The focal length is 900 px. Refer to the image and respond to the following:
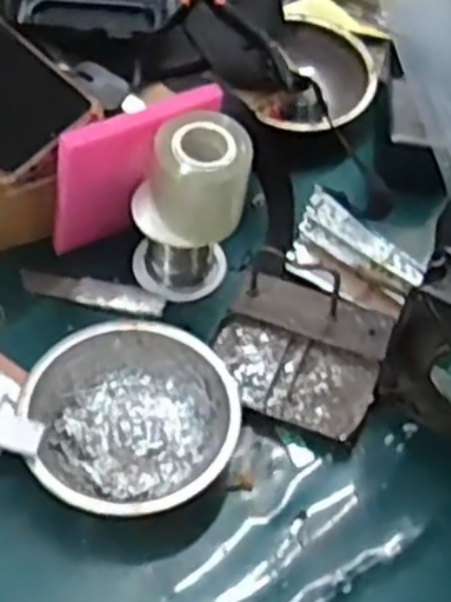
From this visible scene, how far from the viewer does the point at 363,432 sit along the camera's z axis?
0.573 metres

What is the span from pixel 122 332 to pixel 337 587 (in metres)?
0.202

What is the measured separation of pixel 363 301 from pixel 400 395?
81 mm

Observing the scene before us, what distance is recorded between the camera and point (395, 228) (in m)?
0.729

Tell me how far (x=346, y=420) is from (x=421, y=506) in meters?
0.070

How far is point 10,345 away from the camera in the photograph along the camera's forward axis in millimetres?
593

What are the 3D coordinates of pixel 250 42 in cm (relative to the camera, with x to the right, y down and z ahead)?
(1.8, -18.4, 63.9)

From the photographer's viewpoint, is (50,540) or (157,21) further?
(157,21)

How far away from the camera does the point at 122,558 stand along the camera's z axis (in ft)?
1.692

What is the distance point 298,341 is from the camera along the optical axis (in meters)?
0.602

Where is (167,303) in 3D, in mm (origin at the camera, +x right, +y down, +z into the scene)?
(-40, 1, 628)

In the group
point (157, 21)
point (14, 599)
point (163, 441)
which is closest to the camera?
point (14, 599)

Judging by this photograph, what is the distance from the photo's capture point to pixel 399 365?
575 millimetres

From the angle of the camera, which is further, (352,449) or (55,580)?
(352,449)

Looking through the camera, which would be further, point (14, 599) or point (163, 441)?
point (163, 441)

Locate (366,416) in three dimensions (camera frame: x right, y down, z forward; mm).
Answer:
(91, 74, 578)

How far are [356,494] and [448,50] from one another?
1.114 feet

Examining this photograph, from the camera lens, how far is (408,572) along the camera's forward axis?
52.2cm

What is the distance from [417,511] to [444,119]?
290 mm

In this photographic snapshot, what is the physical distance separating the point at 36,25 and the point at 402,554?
41.5cm

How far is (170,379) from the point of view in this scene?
58.2cm

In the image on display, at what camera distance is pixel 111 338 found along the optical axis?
573 millimetres

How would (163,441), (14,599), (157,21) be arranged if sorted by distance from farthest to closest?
(157,21) → (163,441) → (14,599)
